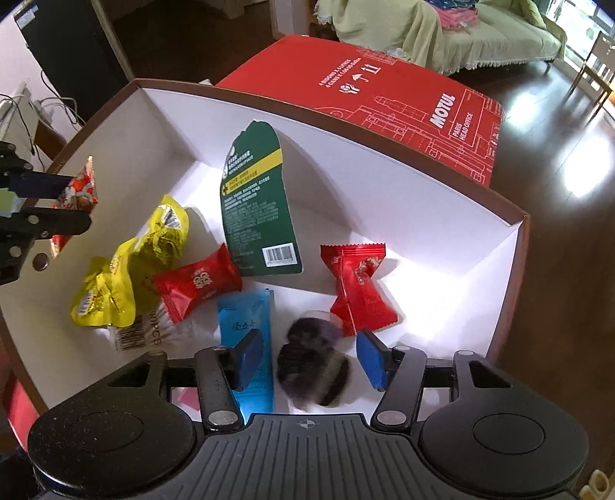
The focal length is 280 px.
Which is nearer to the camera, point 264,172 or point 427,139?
point 264,172

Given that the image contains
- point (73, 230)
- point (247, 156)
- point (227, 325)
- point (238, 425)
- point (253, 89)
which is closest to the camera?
point (238, 425)

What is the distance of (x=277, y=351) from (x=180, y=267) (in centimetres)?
12.0

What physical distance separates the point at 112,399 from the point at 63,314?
0.27 m

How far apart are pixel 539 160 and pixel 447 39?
2.775 feet

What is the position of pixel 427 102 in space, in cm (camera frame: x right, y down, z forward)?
(16.2, -22.1, 31.8)

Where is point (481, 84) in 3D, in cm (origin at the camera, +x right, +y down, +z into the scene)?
(116.4, -120.7, 136.6)

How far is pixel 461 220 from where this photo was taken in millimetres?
157

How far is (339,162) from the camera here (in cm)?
18.0

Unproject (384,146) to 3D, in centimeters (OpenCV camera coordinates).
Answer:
(4.4, -6.7, 14.8)

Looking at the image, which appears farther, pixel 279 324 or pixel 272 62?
pixel 272 62

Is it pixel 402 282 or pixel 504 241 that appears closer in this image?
pixel 504 241

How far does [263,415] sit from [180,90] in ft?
0.80

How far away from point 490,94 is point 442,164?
195.3cm

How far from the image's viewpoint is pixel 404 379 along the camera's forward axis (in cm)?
7.4

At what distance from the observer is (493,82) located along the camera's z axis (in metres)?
1.40

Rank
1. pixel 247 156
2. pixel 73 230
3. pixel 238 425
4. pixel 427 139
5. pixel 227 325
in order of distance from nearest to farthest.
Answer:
pixel 238 425
pixel 73 230
pixel 247 156
pixel 227 325
pixel 427 139

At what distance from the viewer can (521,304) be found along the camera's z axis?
88.0 centimetres

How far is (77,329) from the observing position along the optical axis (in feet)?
0.73

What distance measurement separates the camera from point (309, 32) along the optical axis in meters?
1.41

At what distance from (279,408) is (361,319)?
0.09 meters

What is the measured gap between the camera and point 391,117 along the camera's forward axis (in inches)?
12.13

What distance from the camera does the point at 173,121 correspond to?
24.2cm
